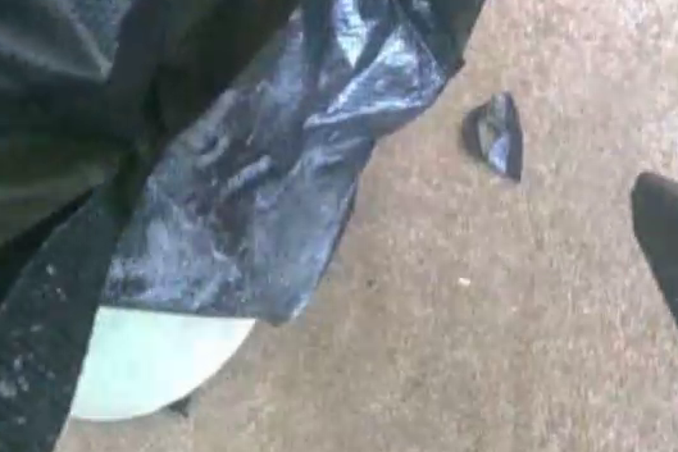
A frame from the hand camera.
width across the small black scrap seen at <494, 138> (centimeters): 3.9
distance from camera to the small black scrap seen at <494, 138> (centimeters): 41.9
